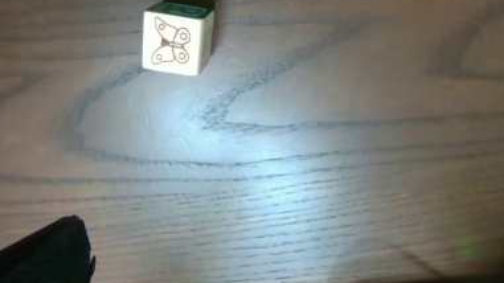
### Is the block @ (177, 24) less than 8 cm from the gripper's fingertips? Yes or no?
No

